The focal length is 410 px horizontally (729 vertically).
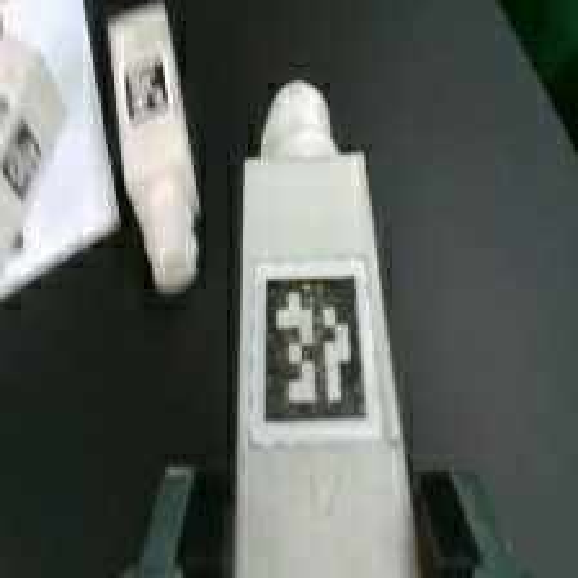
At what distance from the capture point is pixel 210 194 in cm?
23.0

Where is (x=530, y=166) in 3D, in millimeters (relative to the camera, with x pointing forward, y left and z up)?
(236, -137, 38)

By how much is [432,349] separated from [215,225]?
0.397 ft

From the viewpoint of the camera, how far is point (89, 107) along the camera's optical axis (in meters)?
0.24

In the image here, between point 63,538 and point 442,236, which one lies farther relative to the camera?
point 442,236

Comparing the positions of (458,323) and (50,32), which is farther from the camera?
(50,32)

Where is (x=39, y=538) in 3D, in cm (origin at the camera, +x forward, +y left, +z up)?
(18.6, 11.6, -6.5)

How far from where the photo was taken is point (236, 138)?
9.41 inches

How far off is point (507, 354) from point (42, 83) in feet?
0.84

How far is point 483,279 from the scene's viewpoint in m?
0.22

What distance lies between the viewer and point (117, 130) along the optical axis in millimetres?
240

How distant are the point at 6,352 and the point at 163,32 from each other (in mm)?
123

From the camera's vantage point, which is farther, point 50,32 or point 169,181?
point 50,32

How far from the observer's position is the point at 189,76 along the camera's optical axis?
0.819 ft

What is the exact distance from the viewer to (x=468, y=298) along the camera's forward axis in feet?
0.71

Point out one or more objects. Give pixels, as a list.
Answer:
- leg (316, 305)

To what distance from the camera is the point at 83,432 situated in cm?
19.8

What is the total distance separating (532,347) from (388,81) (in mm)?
116
